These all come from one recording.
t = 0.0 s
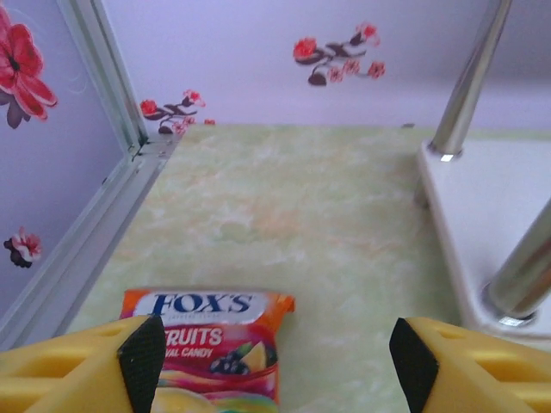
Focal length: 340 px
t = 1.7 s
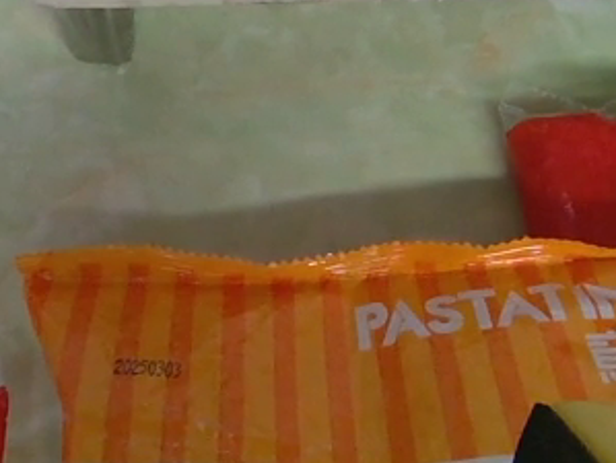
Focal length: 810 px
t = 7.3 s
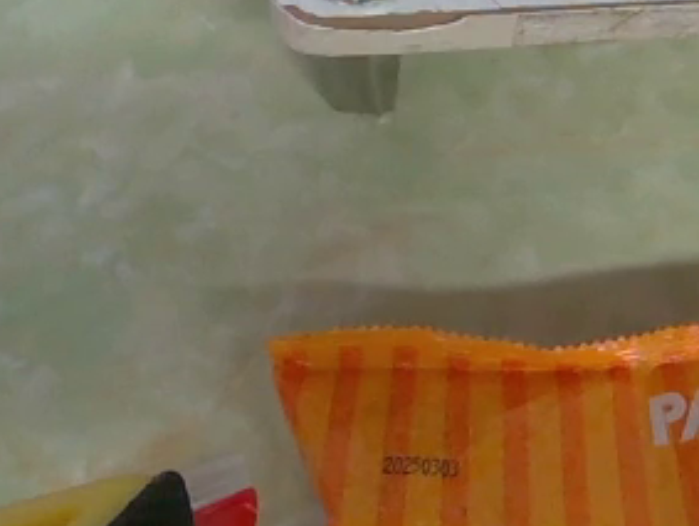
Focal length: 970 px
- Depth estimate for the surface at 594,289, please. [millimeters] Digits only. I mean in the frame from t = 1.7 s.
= 203
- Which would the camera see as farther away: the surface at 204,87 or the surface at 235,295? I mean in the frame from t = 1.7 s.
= surface at 204,87
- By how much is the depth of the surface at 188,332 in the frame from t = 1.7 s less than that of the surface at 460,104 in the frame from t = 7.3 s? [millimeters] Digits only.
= 75
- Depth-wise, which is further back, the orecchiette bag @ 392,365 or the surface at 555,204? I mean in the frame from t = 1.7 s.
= surface at 555,204
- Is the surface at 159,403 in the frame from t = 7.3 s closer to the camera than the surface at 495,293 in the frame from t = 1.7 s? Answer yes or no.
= no
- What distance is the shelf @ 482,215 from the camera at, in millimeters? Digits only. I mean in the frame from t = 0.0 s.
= 250
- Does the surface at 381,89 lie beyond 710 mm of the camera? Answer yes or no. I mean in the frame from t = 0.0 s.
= no
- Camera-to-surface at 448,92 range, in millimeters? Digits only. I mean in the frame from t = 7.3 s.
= 275
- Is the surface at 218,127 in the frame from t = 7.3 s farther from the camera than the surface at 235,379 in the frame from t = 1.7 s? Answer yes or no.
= yes
